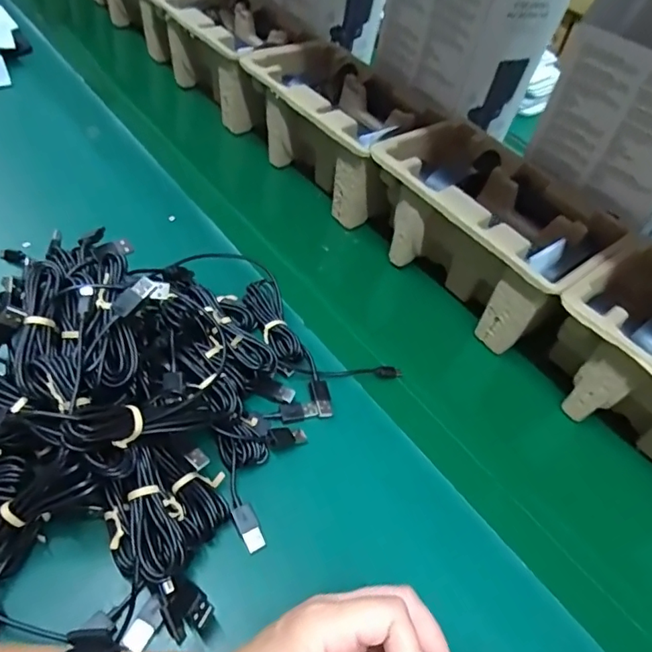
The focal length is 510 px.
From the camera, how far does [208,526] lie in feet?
1.077

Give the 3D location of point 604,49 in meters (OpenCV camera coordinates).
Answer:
(0.254, -0.252, 0.463)

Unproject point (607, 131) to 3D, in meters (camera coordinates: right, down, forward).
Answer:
(0.271, -0.187, 0.488)

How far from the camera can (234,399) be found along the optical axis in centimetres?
36.5

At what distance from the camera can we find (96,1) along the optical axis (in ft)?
2.866

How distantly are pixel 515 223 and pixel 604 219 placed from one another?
80 millimetres

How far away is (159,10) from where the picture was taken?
68.2 centimetres

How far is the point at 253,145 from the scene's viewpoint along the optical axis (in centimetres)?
68.0

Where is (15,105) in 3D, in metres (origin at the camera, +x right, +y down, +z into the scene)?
(-0.407, -0.289, 0.665)

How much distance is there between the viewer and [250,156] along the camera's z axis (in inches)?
26.92

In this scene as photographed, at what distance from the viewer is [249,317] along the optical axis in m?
0.452

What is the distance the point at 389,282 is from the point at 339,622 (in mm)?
403

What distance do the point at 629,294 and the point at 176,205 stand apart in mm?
550

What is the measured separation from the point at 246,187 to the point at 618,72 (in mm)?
448

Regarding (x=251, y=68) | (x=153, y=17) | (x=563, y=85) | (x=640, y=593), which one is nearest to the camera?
(x=640, y=593)

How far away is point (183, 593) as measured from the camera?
0.305 metres

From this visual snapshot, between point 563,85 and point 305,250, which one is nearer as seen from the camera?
point 563,85

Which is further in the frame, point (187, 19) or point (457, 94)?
point (187, 19)

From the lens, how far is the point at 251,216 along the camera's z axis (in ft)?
2.334

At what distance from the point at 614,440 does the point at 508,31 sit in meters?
0.426

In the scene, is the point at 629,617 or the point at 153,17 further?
the point at 153,17

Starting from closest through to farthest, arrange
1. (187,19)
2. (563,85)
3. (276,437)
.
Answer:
1. (276,437)
2. (563,85)
3. (187,19)

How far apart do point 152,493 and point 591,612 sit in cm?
41.8
